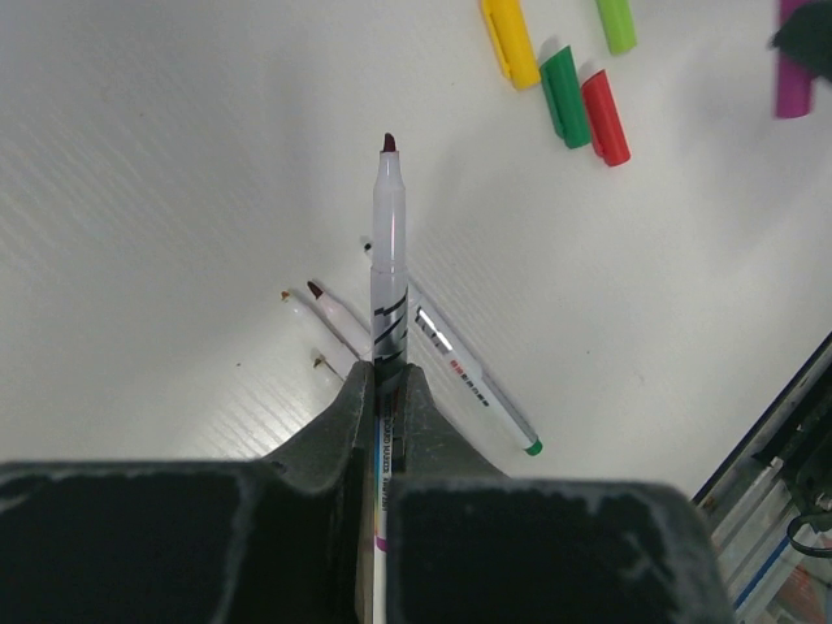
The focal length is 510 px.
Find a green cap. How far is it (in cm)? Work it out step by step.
Location: (559, 74)
Endpoints: (553, 54), (575, 147)
Size in the image = √((575 − 553)² + (147 − 54)²) = 96 px
Real size ≈ 4.0 cm
Depth = focal length × real size / size in the image = 510 × 4.0 / 96 = 21.2 cm
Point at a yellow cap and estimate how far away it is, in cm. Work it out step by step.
Location: (507, 42)
Endpoints: (495, 47), (528, 36)
Size in the image = √((528 − 495)² + (47 − 36)²) = 35 px
Real size ≈ 1.4 cm
Depth = focal length × real size / size in the image = 510 × 1.4 / 35 = 20.4 cm
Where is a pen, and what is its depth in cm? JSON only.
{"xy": [388, 272], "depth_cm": 12.8}
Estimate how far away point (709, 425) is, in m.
0.302
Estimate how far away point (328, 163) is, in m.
0.192
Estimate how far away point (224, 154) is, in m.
0.178
